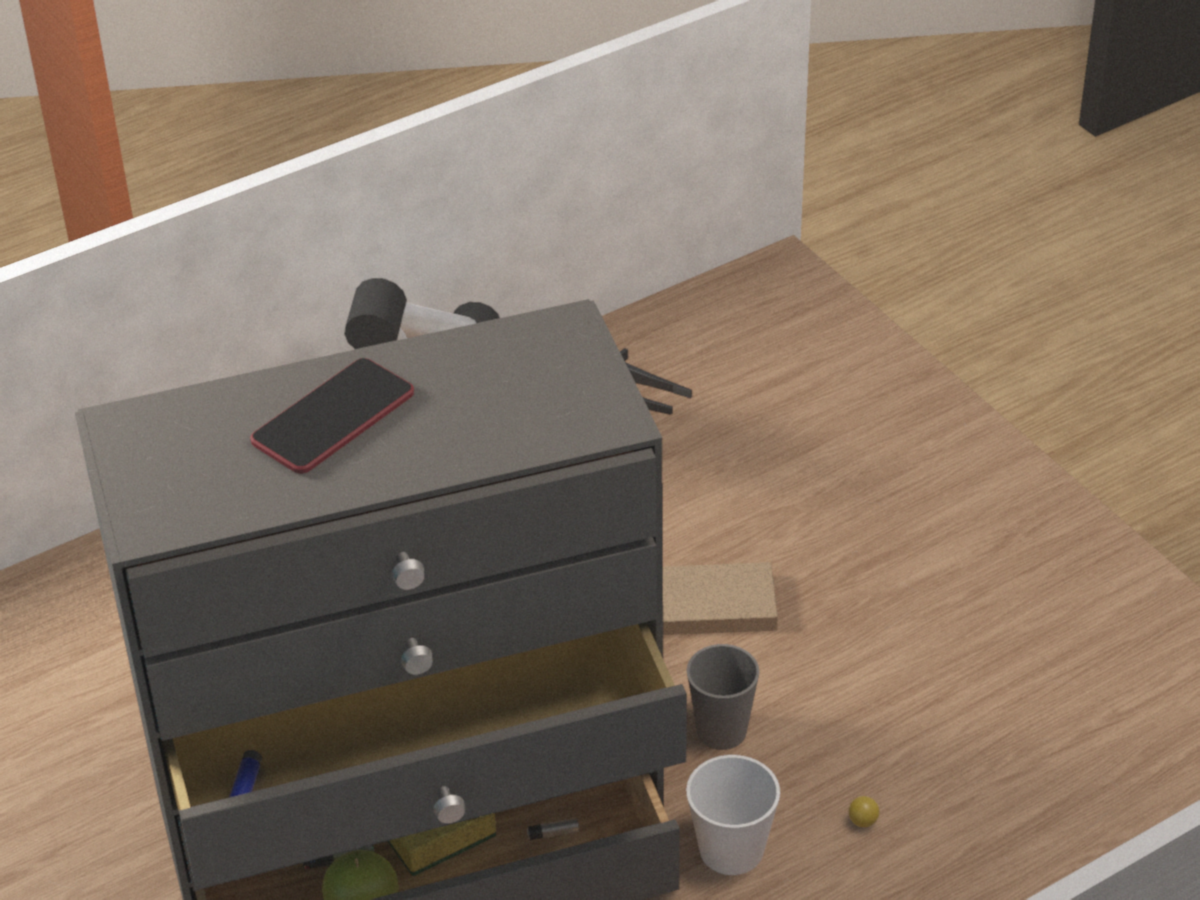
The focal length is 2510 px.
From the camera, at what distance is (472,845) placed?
97.66 inches

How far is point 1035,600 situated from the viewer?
2731 millimetres

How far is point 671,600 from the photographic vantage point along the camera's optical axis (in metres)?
2.710

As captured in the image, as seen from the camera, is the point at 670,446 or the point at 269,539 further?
the point at 670,446

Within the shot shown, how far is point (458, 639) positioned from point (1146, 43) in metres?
2.963

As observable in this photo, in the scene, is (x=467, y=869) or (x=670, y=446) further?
(x=670, y=446)

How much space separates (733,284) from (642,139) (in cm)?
26.6

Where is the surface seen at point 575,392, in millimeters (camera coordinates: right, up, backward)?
(-21, 50, -2187)

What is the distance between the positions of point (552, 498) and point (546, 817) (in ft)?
1.640

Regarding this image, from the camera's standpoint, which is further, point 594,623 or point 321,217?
point 321,217

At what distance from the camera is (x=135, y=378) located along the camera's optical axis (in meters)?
2.744

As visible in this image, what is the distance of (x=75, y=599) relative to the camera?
276.1cm

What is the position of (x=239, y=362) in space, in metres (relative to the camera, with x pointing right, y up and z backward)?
(-0.404, 0.098, -2.815)

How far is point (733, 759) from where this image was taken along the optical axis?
8.069 feet

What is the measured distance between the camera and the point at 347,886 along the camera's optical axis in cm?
237.5

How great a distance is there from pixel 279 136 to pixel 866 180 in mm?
1147

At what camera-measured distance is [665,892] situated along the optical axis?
2439 millimetres
